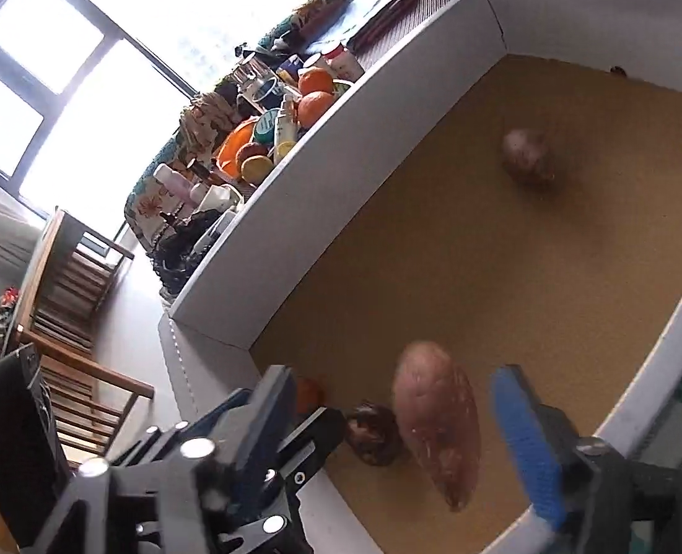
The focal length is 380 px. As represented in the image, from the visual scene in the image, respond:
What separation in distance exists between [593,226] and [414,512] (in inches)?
8.69

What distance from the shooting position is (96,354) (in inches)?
100.40

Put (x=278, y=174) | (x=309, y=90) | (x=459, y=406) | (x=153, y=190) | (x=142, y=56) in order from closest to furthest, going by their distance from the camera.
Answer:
(x=459, y=406) → (x=278, y=174) → (x=309, y=90) → (x=153, y=190) → (x=142, y=56)

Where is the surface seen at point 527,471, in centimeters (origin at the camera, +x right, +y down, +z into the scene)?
(4.1, 4.5, 7.1)

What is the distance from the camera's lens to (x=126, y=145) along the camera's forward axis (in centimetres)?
247.9

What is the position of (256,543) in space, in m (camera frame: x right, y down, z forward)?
(-0.028, 0.079, 0.092)

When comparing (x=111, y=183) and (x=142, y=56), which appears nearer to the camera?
(x=142, y=56)

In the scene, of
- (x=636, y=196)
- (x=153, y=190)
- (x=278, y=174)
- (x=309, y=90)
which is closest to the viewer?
(x=636, y=196)

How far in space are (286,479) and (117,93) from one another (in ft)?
9.937

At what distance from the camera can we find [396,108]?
325mm

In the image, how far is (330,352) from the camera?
302 millimetres

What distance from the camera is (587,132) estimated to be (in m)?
0.242

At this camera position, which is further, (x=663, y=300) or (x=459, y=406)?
(x=663, y=300)

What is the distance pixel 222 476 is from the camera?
71mm

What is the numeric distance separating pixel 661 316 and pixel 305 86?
59.2cm

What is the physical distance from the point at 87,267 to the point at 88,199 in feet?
1.815

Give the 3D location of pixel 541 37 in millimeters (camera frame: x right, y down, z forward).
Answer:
(193, -245, 289)

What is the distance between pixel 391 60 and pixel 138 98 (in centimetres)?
281.1

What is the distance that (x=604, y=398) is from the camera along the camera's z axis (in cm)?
16.6

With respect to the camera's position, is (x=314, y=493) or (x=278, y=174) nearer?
(x=314, y=493)

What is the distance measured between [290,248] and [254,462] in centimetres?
27.3

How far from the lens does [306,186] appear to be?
1.055 feet

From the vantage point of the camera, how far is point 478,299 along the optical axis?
0.801ft
